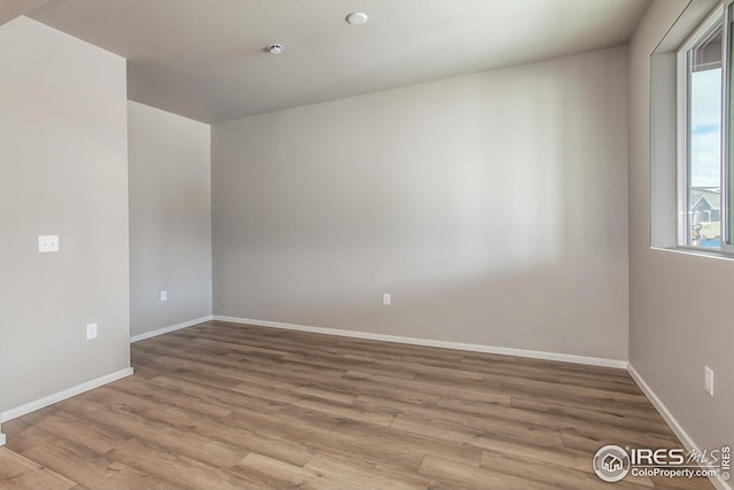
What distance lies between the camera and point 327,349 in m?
3.41

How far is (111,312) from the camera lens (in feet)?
8.89

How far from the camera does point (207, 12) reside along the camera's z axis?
220 centimetres

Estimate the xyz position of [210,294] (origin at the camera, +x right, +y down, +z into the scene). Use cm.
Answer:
(-213, 67, 464)

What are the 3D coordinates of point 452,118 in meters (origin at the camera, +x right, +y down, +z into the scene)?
(0.82, -1.21, 3.28)

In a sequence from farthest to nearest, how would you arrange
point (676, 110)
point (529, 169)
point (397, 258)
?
point (397, 258)
point (529, 169)
point (676, 110)

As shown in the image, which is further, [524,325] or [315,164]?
[315,164]

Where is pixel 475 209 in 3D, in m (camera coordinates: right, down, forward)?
(1.02, -0.34, 3.22)

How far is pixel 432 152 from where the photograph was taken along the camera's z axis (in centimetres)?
337

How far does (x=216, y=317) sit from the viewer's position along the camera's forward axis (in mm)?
4648

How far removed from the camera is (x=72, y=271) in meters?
2.46

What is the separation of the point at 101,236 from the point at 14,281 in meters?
0.59

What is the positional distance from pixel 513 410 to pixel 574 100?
2511 millimetres

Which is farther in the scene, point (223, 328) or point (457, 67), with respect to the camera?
point (223, 328)

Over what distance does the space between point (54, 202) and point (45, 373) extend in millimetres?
1166

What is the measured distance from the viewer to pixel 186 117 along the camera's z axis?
13.9ft

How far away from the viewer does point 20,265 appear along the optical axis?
7.20 ft

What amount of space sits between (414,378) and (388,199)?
1.78 metres

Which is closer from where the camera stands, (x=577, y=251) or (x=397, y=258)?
(x=577, y=251)

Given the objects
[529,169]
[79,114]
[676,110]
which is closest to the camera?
[676,110]

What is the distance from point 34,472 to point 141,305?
2.35 m

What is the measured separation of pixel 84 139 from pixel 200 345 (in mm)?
2115

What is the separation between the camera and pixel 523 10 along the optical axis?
223 centimetres
